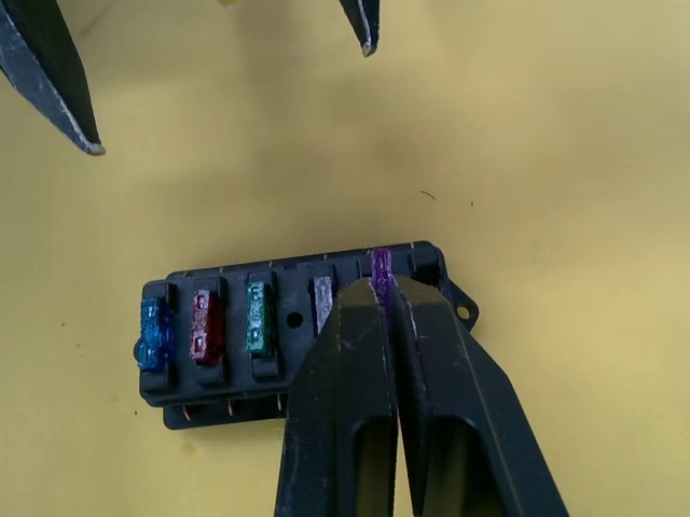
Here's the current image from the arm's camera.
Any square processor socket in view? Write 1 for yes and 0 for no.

0

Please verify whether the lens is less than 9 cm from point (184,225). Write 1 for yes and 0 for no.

0

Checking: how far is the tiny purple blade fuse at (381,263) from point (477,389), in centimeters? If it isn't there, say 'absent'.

4.4 cm

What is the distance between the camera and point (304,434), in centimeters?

5.7 cm

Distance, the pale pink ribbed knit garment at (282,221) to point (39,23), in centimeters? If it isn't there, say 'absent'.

absent

